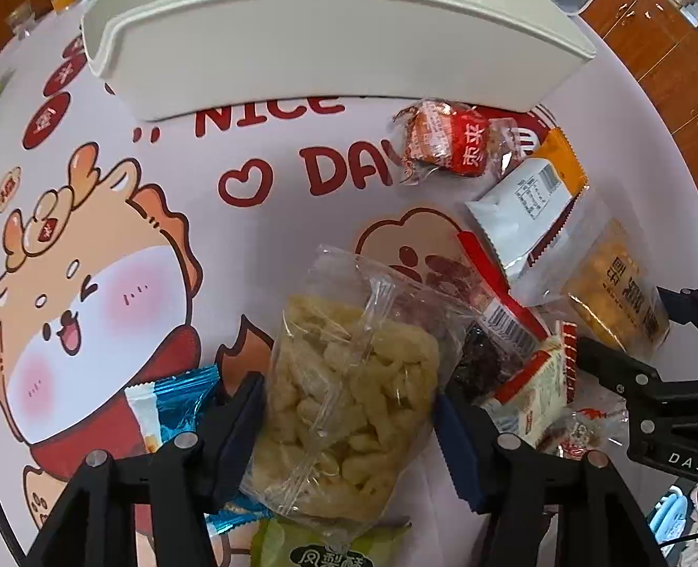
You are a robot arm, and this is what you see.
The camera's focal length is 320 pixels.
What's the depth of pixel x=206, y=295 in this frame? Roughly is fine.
14 cm

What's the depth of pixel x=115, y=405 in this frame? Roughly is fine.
12 cm

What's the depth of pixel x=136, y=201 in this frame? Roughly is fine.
15 cm

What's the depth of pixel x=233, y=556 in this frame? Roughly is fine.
11 cm

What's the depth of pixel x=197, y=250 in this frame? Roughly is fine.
15 cm

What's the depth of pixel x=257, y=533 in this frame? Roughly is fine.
11 cm

